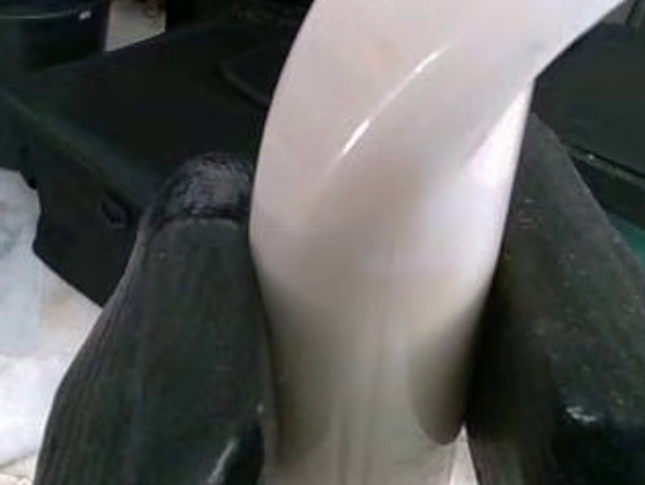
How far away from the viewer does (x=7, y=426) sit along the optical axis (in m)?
0.874

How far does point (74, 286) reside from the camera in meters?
1.034

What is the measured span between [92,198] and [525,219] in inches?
34.94

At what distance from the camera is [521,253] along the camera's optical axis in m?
0.068

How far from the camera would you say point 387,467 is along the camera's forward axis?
8.1cm

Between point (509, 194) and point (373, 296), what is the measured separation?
0.045 feet

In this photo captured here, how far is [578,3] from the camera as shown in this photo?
0.073 meters

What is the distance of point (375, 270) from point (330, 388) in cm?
1.4

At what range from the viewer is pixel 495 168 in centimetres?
6.1

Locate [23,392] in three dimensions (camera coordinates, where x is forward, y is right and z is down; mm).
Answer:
(910, -334, 166)

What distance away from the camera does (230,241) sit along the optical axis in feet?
0.223

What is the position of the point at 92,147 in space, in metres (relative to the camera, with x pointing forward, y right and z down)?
(0.867, -0.247, -0.103)

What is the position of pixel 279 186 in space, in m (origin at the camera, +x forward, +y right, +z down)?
(0.064, -0.003, -0.004)

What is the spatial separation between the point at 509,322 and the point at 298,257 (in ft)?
0.057

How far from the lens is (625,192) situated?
29.82 inches

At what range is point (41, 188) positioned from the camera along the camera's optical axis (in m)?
0.984
